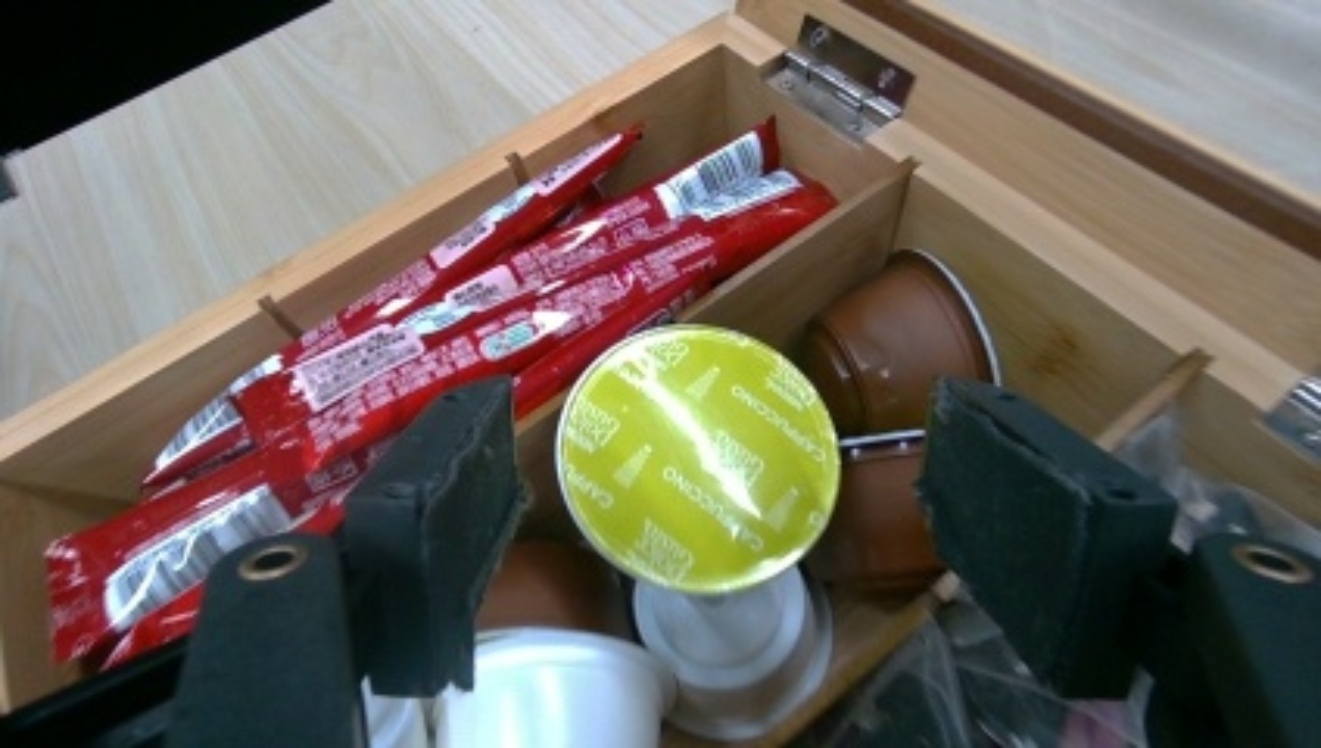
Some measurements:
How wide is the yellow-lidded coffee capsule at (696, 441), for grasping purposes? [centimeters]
The breadth of the yellow-lidded coffee capsule at (696, 441) is about 5.2 cm.

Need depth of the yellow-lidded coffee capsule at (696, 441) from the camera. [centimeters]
The depth of the yellow-lidded coffee capsule at (696, 441) is 12.6 cm.

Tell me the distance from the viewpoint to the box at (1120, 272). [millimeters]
From where the picture was taken, the box at (1120, 272) is about 134 mm away.

